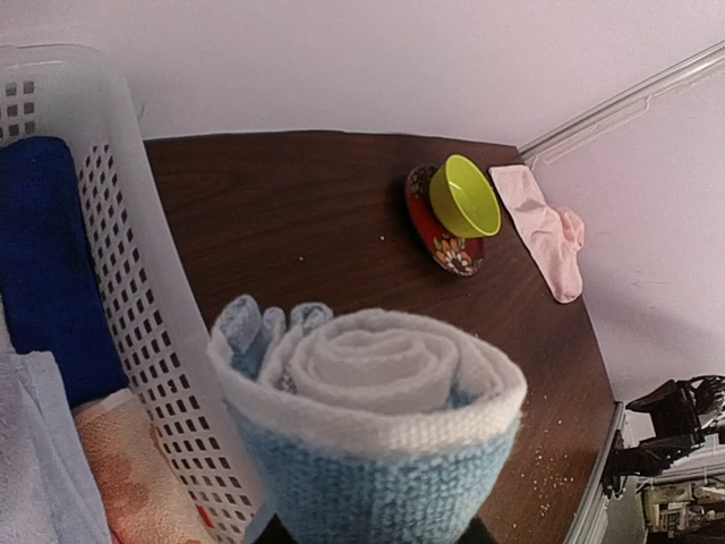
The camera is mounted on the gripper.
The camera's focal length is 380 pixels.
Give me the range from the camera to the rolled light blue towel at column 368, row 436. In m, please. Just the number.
0.053
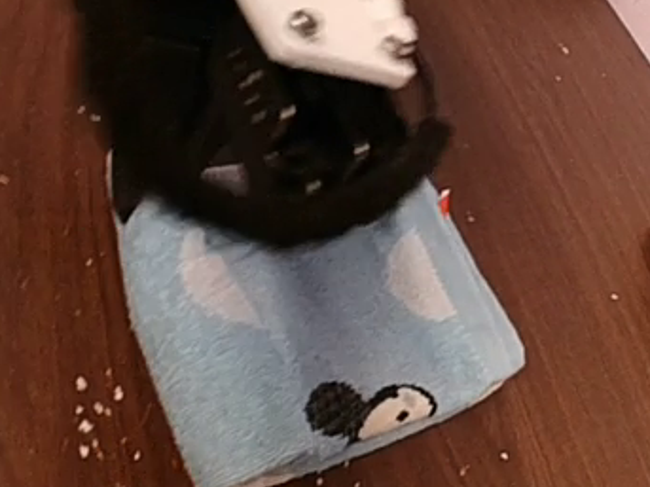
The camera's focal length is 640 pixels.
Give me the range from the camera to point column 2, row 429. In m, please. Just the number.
0.185
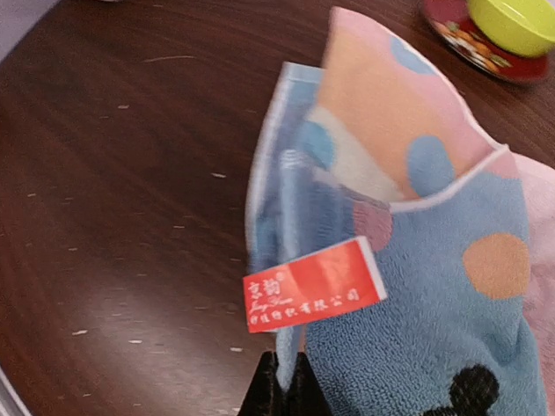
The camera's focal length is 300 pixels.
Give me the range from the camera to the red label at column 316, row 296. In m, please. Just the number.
0.082
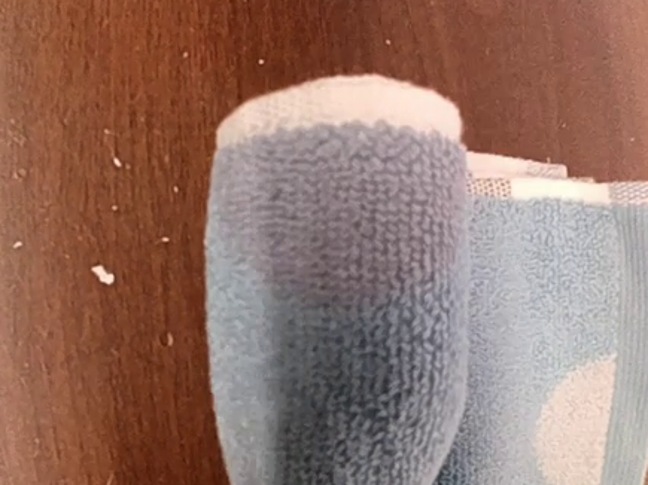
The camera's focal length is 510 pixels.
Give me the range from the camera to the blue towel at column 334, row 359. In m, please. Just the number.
0.064
